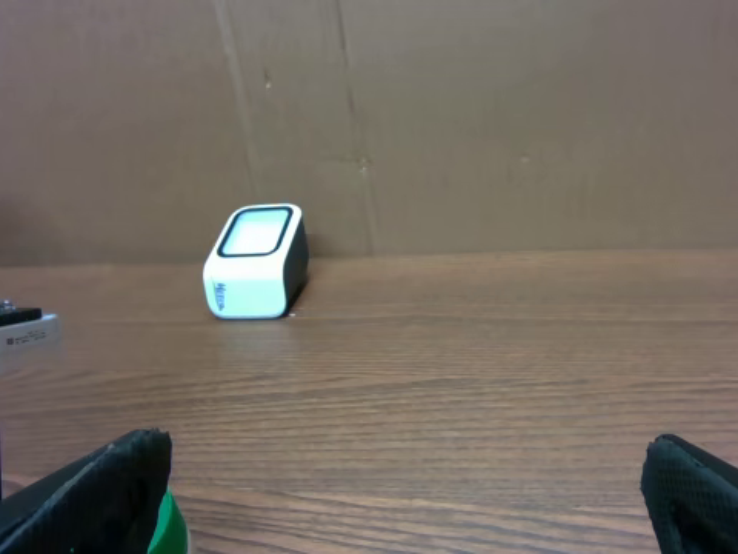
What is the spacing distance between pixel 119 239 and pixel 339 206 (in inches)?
13.44

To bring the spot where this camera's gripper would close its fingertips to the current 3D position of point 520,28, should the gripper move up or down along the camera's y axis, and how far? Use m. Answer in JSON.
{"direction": "up", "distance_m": 0.292}

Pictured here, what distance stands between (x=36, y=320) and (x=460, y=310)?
34.9 cm

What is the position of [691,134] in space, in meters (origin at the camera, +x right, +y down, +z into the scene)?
(0.343, -0.151, 0.501)

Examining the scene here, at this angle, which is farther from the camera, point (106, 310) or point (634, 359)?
point (106, 310)

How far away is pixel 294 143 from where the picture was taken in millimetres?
618

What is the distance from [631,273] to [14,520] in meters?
0.561

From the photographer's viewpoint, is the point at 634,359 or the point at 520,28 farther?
the point at 520,28

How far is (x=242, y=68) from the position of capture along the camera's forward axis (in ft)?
1.948

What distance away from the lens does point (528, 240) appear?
595 mm

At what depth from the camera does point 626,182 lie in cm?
53.8

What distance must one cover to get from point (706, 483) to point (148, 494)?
9.4 centimetres

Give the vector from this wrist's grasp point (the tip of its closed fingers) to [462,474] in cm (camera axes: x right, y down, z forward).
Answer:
(5.2, 9.1, 21.9)

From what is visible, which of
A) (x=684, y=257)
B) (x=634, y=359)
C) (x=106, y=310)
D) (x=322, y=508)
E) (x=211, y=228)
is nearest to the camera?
(x=322, y=508)

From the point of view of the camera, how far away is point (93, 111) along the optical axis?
0.668 metres

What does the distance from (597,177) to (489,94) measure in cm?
15.4

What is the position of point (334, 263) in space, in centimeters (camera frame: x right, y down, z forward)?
(-4.3, -1.7, 64.9)

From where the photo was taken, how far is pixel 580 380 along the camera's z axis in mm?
376

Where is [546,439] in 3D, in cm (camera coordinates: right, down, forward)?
(12.1, 11.0, 32.8)

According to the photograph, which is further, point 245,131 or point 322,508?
point 245,131

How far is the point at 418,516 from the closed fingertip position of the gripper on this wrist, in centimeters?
22.6

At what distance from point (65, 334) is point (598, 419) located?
54.7 cm

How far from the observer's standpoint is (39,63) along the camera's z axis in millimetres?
658

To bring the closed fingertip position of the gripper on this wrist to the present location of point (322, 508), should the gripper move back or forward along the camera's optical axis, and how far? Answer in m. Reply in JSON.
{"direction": "forward", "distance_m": 0.214}

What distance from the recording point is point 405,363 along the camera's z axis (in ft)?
1.413

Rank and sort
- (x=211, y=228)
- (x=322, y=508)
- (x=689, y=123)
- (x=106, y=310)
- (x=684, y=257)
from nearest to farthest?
(x=322, y=508) → (x=689, y=123) → (x=684, y=257) → (x=106, y=310) → (x=211, y=228)

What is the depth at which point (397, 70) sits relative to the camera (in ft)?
1.805
